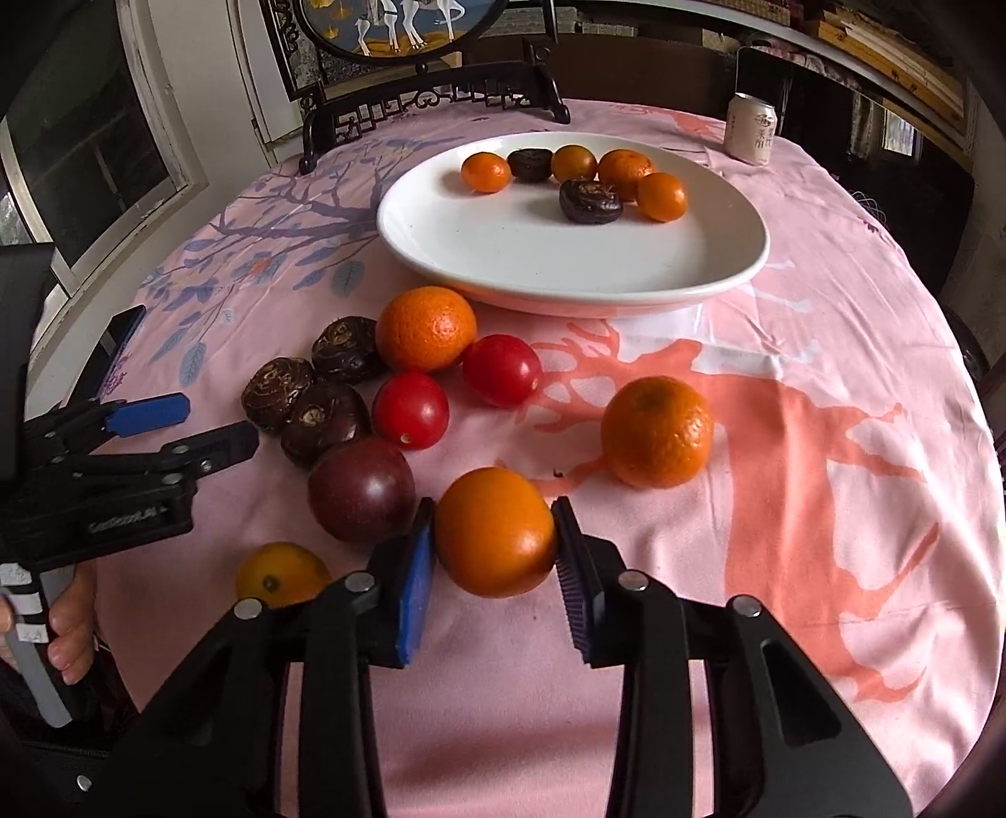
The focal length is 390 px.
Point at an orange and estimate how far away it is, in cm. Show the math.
Position in the image: (494, 529)
Opposite edges: (435, 538), (553, 526)
Span in the image = √((553 − 435)² + (538 − 526)²) = 119 px
Physical span ≈ 3.3 cm
Distance from the camera = focal length × physical span ÷ span in the image = 390 × 3.3 ÷ 119 = 10.8 cm
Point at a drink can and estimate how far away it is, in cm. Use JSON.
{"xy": [752, 137], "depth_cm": 29.6}
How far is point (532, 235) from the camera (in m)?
0.228
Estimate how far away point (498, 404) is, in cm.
15.3
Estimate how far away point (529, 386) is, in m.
0.150
